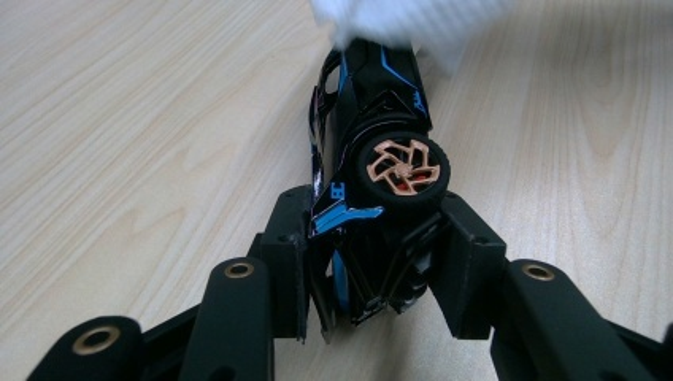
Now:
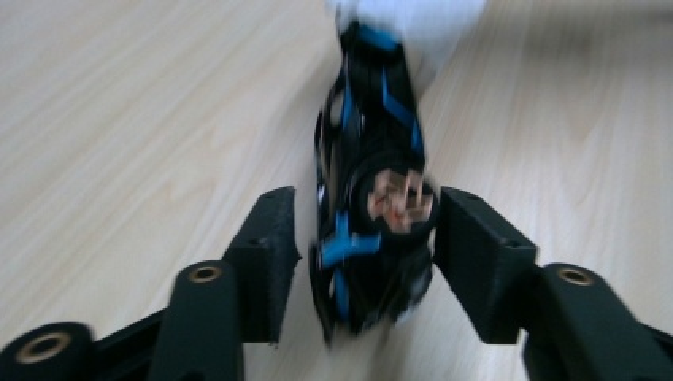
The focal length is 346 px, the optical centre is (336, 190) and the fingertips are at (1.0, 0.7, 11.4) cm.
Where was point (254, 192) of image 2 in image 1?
[229, 219]
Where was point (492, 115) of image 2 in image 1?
[501, 130]
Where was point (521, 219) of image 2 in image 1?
[537, 253]
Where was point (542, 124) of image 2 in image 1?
[558, 142]
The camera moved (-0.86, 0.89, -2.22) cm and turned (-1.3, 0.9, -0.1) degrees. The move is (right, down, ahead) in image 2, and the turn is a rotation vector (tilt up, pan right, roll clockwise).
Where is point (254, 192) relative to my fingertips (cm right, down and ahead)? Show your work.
Match in image 1: (229, 219)
Lens distortion: small
With the camera's turn undone = (229, 219) rotated by (1.3, -0.9, 0.1) degrees = (223, 211)
Parallax in x = 223 - 254 = -31 px
Pixels from centre = 223 - 336 = -113 px
Depth = (focal length * move right - pixels from centre * move ahead) / parallax = (346 * (-0.86) - (-113) * (-2.22)) / (-31) = (-297.56 - 250.86) / (-31) = -548.42 / (-31) = 17.7 cm
Right of the camera = (x - centre x) * depth / focal length = (254 - 336) * 17.7 / 346 = -4.2 cm
Down from the camera = (y - centre y) * depth / focal length = (192 - 190) * 17.7 / 346 = 0.1 cm
Offset = (right, down, depth) - fingertips = (-4.2, 0.1, 17.7) - (1.0, 0.7, 11.4) = (-5.2, -0.6, 6.3) cm
Would closing now pinch that exact spot? no
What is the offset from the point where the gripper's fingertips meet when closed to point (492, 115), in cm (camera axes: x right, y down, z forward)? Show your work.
Match in image 1: (501, 130)
Lens distortion: small
With the camera's turn undone = (501, 130) rotated by (1.3, -0.9, 0.1) degrees = (495, 123)
Parallax in y = 123 - 115 = 8 px, too small to triangulate
Depth by eye ≈ 19.2 cm
Right of the camera = (x - centre x) * depth / focal length = (492 - 336) * 19.2 / 346 = 8.7 cm
Down from the camera = (y - centre y) * depth / focal length = (115 - 190) * 19.2 / 346 = -4.2 cm
Offset = (right, down, depth) - fingertips = (8.7, -4.2, 19.2) - (1.0, 0.7, 11.4) = (7.7, -4.9, 7.8) cm
Would closing now pinch that exact spot? no
